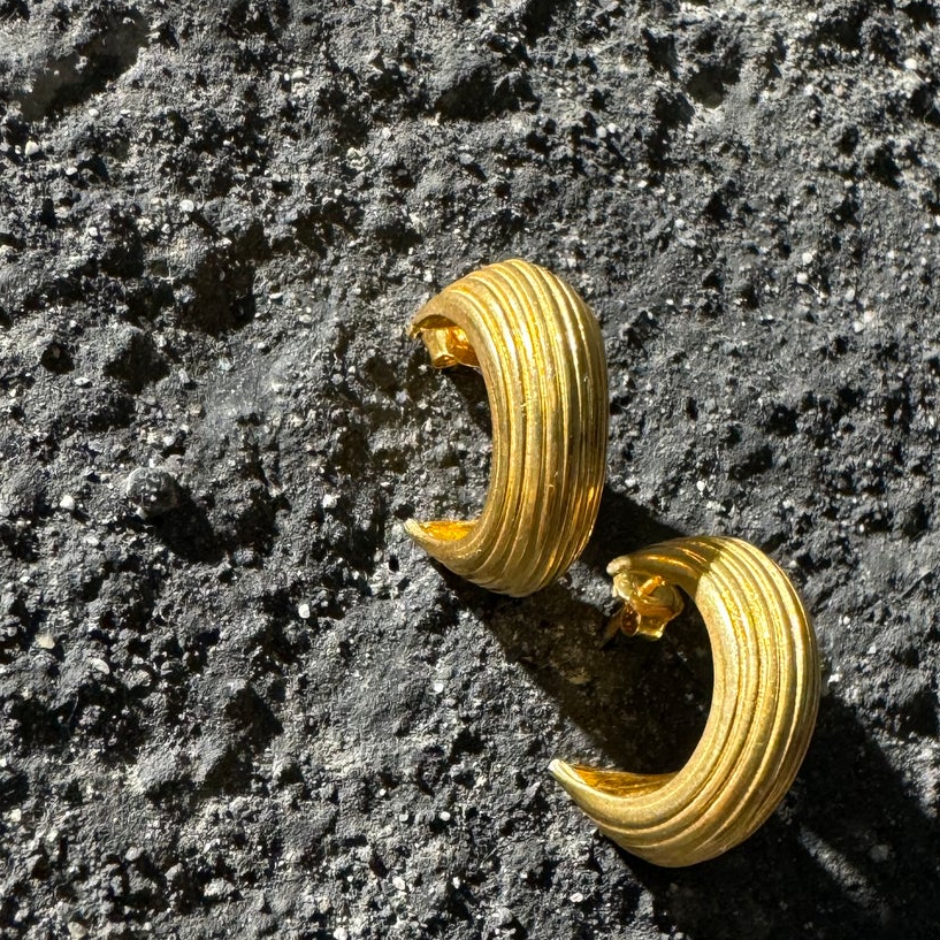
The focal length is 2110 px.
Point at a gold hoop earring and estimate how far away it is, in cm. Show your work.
Pixel: (739, 703)
Edges: (680, 865), (744, 543)
Apparent size = sqrt((744 - 680)^2 + (865 - 543)^2) = 328 px
Actual size: about 2.2 cm
Distance from the camera = focal length * actual size / apparent size = 2110 * 2.2 / 328 = 14.2 cm
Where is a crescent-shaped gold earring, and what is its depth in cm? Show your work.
Pixel: (526, 423)
Edges: (521, 260), (526, 593)
Apparent size = sqrt((526 - 521)^2 + (593 - 260)^2) = 333 px
Actual size: about 2.3 cm
Distance from the camera = focal length * actual size / apparent size = 2110 * 2.3 / 333 = 14.6 cm
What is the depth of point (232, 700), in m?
0.151
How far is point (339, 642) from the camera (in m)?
0.154
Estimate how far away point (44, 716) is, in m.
0.148
